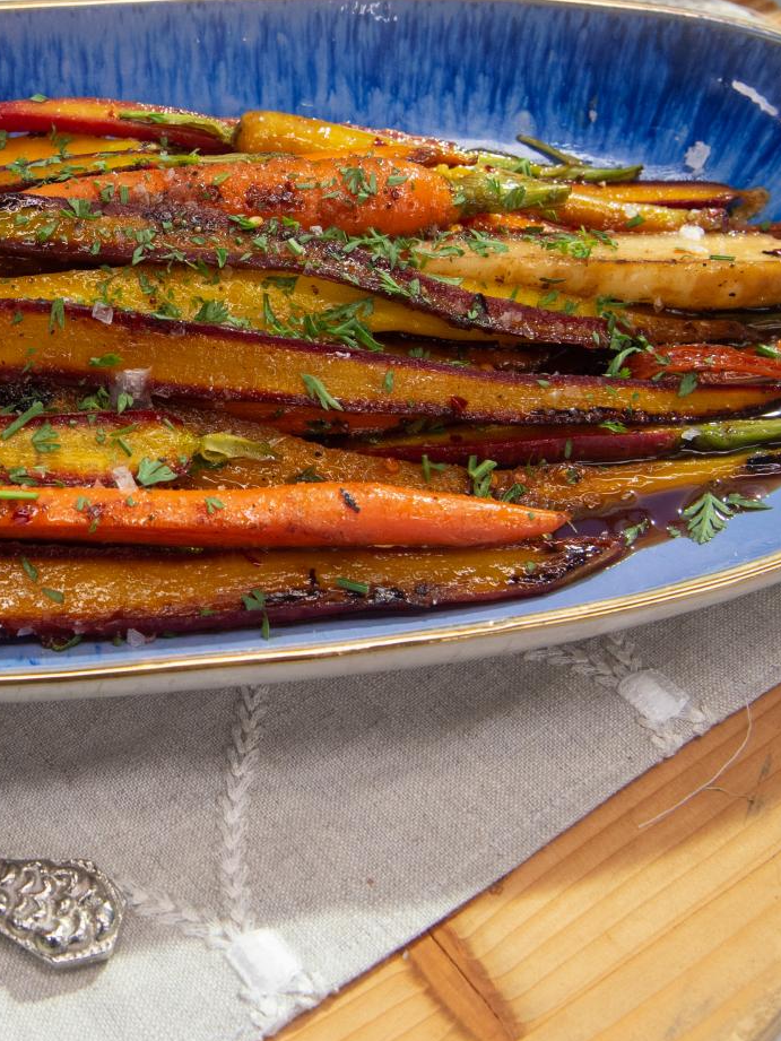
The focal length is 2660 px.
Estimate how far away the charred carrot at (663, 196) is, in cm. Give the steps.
Endpoints: (596, 193), (739, 193)
Actual size ~ 3.0 cm
Apparent size = 739 - 596 = 143 px
Distance from the camera = focal length * actual size / apparent size = 2660 * 3.0 / 143 = 55.8 cm
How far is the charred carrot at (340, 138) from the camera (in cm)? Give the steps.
Endpoints: (235, 137), (477, 153)
Actual size ~ 5.0 cm
Apparent size = sqrt((477 - 235)**2 + (153 - 137)**2) = 243 px
Distance from the camera = focal length * actual size / apparent size = 2660 * 5.0 / 243 = 54.7 cm
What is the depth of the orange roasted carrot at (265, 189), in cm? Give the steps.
Endpoints: (27, 192), (570, 192)
Actual size ~ 10.7 cm
Apparent size = 570 - 27 = 543 px
Distance from the camera = focal length * actual size / apparent size = 2660 * 10.7 / 543 = 52.4 cm
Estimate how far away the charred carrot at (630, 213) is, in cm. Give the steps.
Endpoints: (559, 205), (727, 223)
Actual size ~ 3.4 cm
Apparent size = sqrt((727 - 559)**2 + (223 - 205)**2) = 169 px
Distance from the camera = focal length * actual size / apparent size = 2660 * 3.4 / 169 = 53.5 cm
